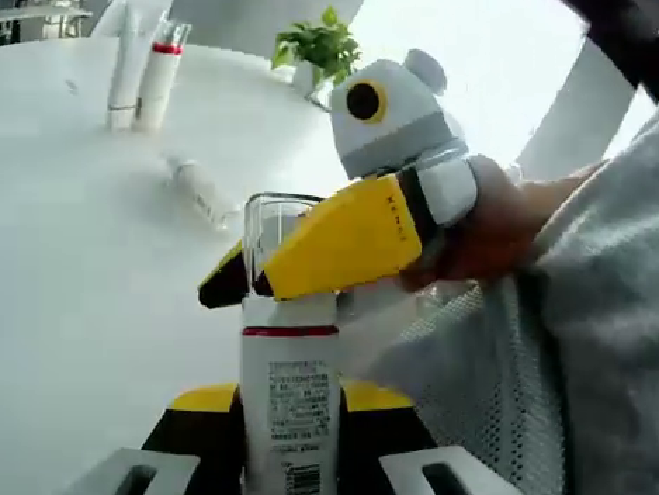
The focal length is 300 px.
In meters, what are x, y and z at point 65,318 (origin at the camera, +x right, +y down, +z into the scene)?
(-0.173, 0.048, 0.136)

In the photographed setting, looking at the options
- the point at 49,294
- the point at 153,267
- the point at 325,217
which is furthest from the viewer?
the point at 153,267

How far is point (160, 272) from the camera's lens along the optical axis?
0.690 feet

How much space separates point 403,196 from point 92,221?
253 millimetres

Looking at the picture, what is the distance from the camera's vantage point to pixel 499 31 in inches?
65.31

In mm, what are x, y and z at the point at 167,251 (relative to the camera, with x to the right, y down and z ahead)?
(-138, 3, 229)

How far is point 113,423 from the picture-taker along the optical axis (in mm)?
115

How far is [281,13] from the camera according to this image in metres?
2.074

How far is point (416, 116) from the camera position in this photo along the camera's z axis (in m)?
0.145

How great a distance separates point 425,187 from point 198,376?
175 millimetres

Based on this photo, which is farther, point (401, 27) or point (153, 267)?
point (401, 27)

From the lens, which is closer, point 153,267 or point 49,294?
point 49,294

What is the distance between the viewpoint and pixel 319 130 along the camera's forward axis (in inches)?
29.68

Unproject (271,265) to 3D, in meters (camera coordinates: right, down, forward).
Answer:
(-0.012, 0.004, 0.063)

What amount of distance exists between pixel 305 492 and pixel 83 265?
21.7 cm

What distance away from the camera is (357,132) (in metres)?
0.166

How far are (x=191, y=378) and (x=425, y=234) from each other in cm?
16.8

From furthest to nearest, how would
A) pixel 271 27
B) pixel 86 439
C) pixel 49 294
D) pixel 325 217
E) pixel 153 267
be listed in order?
1. pixel 271 27
2. pixel 153 267
3. pixel 49 294
4. pixel 86 439
5. pixel 325 217

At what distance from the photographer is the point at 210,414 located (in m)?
0.072

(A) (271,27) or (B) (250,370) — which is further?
(A) (271,27)

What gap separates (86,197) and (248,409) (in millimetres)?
265

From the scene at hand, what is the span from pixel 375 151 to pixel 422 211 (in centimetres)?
8.2

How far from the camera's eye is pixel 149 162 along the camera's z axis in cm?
29.7
